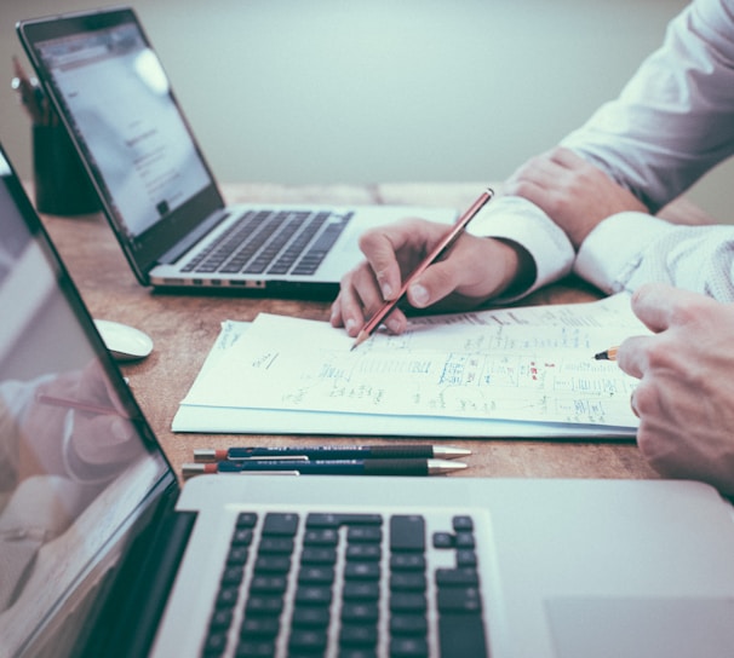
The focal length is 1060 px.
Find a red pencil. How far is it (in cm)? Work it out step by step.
Location: (424, 265)
Edge pixels: (351, 347), (491, 190)
Size in the image = √((491 - 351)² + (347 - 190)²) = 210 px
Real size ≈ 13.4 cm
Distance = focal length × real size / size in the image = 1060 × 13.4 / 210 = 67.6 cm
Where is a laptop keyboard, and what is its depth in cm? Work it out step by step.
Location: (349, 587)
Edge pixels: (218, 592), (477, 587)
Size in the image = √((477 - 218)² + (592 - 587)²) = 259 px
Real size ≈ 10.9 cm
Distance = focal length × real size / size in the image = 1060 × 10.9 / 259 = 44.6 cm
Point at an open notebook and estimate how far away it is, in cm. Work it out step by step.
Location: (424, 375)
Edge pixels: (191, 386), (628, 375)
Size in the image = √((628 - 191)² + (386 - 375)²) = 437 px
Real size ≈ 24.8 cm
Distance = focal length × real size / size in the image = 1060 × 24.8 / 437 = 60.2 cm
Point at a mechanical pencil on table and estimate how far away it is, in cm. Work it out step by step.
Location: (331, 467)
Edge pixels: (183, 467), (464, 467)
Size in the image = 464 - 183 = 281 px
Real size ≈ 13.9 cm
Distance = focal length × real size / size in the image = 1060 × 13.9 / 281 = 52.4 cm
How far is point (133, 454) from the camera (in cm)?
50.0
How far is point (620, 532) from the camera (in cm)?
48.3
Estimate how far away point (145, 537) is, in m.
0.484
